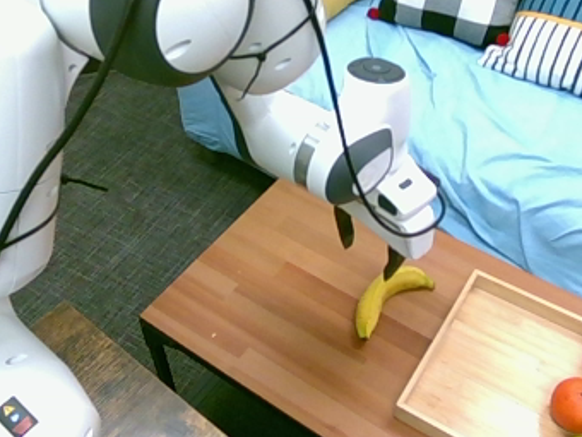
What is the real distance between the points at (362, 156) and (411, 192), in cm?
13.3
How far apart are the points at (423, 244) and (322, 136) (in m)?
0.231
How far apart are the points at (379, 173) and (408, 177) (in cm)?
9.0
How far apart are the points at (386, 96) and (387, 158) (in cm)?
7.1
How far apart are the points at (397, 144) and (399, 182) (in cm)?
5.5
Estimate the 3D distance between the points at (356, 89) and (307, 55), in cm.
20.5
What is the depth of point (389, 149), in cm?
79.9
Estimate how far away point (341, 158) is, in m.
0.758
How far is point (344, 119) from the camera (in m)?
0.776
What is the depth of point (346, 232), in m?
1.042
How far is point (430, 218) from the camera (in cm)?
89.1
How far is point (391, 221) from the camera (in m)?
0.917
